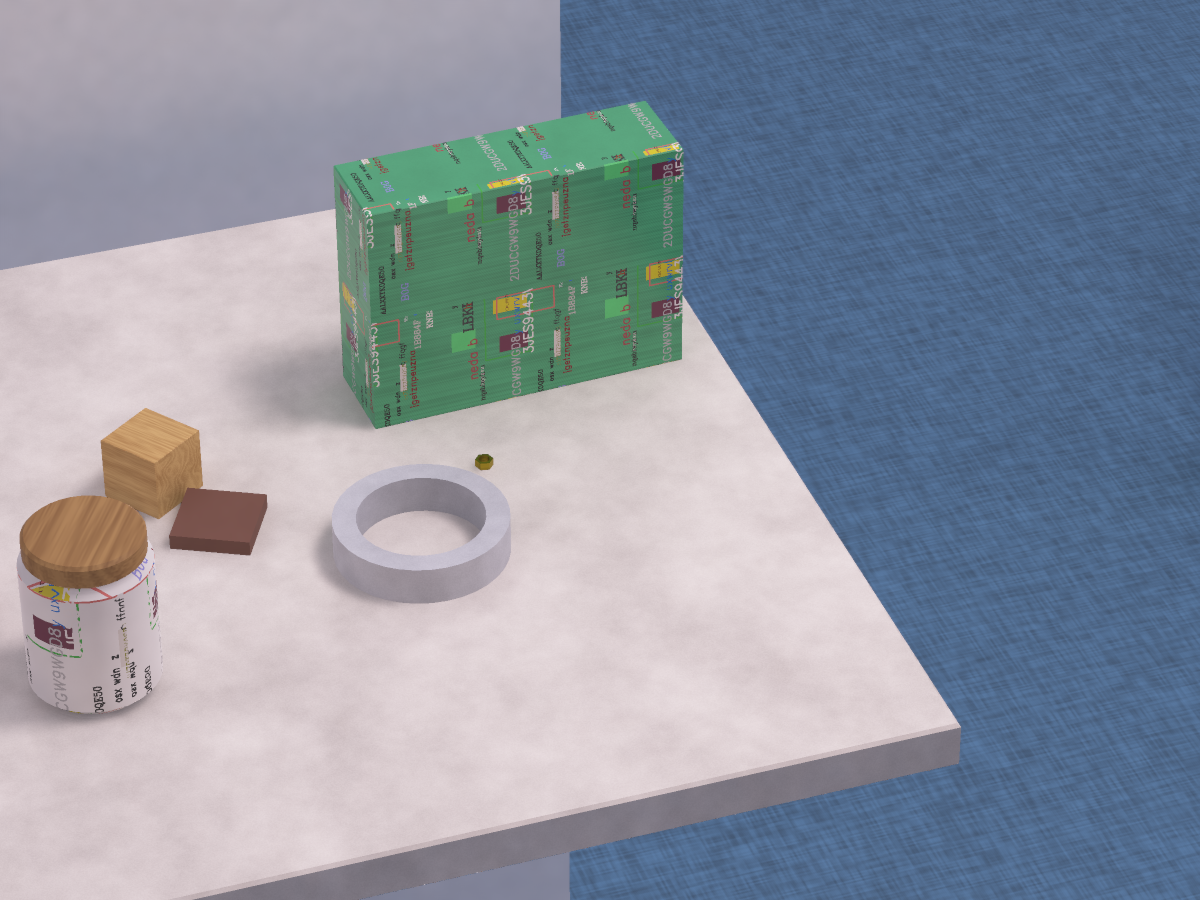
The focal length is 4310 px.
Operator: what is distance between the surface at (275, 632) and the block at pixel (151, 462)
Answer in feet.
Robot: 0.5ft
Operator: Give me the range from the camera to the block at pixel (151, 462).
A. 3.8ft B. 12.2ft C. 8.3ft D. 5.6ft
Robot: C
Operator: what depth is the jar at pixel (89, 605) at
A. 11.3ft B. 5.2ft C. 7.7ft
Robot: C
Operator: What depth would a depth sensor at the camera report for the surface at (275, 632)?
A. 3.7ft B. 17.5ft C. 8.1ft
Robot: C
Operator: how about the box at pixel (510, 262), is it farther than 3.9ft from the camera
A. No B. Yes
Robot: B
